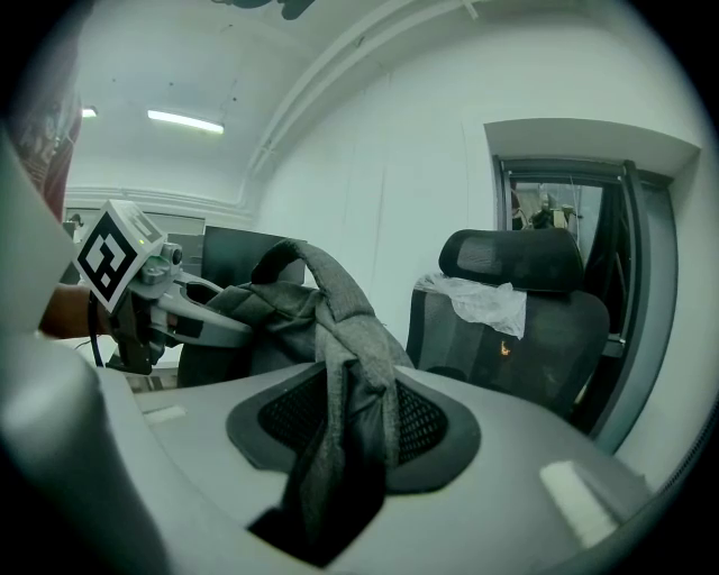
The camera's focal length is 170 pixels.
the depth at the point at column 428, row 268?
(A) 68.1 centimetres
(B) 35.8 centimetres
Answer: (A)
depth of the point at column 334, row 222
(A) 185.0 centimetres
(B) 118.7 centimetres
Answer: (B)
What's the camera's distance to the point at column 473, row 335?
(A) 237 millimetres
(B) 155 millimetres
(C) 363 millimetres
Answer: (C)
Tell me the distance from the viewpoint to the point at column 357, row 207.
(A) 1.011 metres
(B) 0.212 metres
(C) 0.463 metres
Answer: (A)
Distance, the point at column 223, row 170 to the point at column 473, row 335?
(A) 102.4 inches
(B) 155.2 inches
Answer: (B)
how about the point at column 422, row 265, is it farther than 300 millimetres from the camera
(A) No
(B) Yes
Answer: (B)
